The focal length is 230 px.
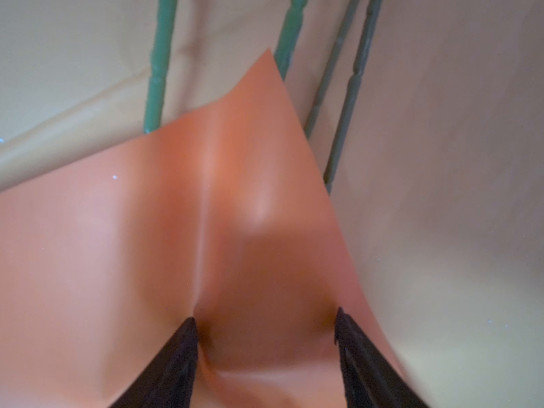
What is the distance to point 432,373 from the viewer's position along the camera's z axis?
0.400 feet

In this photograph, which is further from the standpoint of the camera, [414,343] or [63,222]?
[414,343]

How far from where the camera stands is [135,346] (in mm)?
95

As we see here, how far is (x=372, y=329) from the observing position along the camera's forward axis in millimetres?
111

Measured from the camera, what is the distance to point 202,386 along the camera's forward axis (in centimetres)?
9.7

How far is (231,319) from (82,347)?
6.0 cm

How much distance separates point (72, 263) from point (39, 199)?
0.02 metres

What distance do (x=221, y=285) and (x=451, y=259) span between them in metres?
0.11

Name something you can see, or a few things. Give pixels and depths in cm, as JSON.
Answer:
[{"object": "stems", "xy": [159, 70], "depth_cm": 8.1}]

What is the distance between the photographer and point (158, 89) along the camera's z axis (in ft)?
0.27

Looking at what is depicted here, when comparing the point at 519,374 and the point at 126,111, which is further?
the point at 519,374

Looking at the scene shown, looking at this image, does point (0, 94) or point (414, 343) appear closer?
point (0, 94)

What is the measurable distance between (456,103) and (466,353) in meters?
0.12

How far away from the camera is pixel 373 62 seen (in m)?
0.09

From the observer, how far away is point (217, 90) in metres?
0.09

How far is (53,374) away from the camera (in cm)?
9.2

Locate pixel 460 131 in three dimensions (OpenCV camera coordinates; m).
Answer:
(0.084, -0.030, 0.103)

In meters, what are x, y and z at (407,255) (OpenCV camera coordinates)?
(0.063, 0.022, 0.109)
